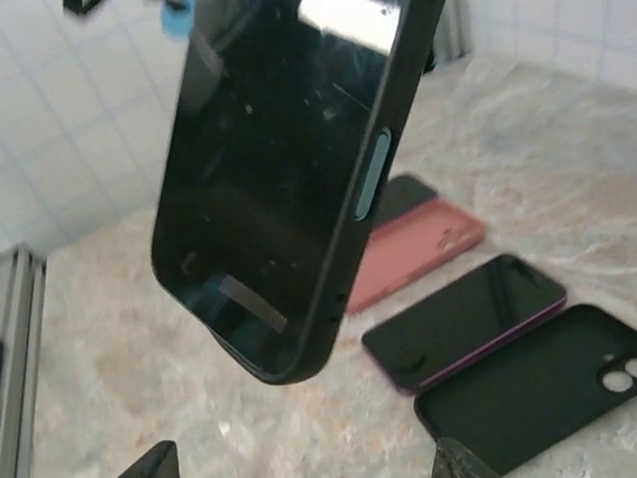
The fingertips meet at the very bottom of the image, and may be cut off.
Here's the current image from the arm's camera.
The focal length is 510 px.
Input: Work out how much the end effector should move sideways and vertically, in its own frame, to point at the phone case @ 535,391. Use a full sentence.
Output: The gripper should go 0.149 m to the right and 0.133 m down.
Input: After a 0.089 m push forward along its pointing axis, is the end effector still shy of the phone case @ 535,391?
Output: Yep
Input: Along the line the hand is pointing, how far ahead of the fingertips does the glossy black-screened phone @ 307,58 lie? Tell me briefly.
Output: Still 0.046 m.
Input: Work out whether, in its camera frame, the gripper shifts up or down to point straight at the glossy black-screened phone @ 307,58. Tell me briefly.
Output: The gripper should go up.
